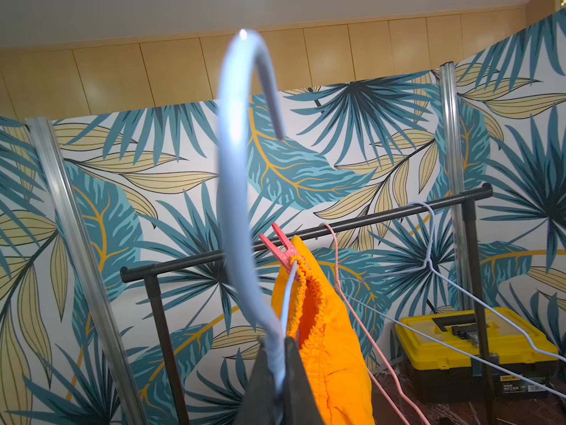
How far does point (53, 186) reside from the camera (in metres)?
0.525

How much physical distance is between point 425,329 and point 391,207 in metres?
0.382

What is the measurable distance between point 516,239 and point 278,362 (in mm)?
1025

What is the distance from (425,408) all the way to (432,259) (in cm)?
46.5

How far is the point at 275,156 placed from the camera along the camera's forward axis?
728 mm

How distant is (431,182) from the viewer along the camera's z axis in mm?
902

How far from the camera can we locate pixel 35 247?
450mm

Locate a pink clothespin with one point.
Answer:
(287, 254)

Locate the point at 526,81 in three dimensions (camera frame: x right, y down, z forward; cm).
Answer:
(66.4, -33.5, 66.2)

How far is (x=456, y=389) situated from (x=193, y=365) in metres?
0.763

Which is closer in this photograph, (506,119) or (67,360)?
(67,360)

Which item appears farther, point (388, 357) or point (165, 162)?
point (388, 357)

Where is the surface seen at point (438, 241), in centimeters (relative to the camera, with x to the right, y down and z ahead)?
(60.6, 10.6, 94.0)

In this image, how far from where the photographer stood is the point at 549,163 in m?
0.659

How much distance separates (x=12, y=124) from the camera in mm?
459

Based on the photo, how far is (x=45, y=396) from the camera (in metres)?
0.401

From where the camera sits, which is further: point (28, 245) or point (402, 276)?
point (402, 276)

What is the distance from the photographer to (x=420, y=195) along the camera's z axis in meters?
0.897
